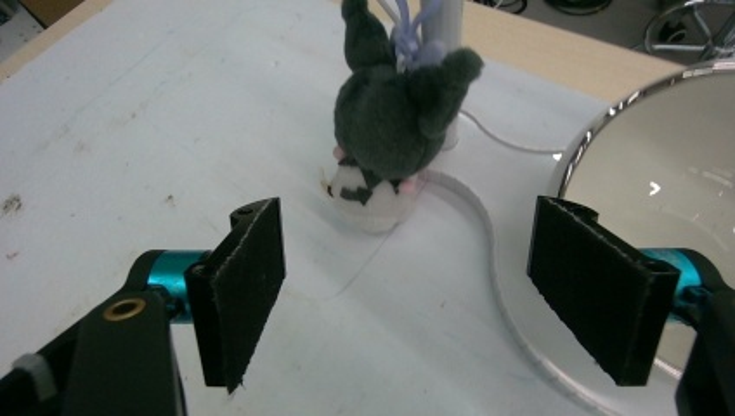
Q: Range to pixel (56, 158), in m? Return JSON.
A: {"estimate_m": 0.342}
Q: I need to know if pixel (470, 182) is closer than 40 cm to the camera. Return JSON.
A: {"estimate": true}
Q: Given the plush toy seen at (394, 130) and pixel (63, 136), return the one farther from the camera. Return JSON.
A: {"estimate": "pixel (63, 136)"}
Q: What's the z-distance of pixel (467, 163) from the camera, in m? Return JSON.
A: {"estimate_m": 0.252}
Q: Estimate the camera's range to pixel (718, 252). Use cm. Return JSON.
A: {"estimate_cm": 19.6}
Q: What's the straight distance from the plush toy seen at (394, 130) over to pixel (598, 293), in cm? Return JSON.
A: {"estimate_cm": 12.2}
